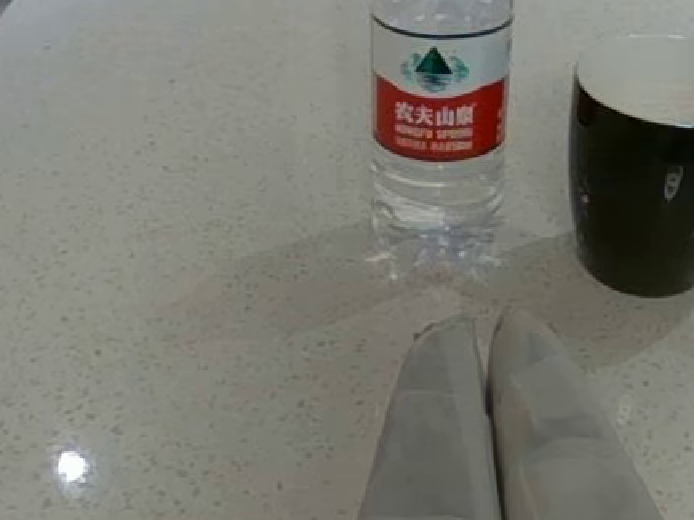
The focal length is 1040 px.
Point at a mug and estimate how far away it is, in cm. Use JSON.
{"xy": [674, 95], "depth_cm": 48.4}
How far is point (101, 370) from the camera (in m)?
0.442
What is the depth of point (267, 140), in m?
0.598
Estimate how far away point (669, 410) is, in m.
0.435
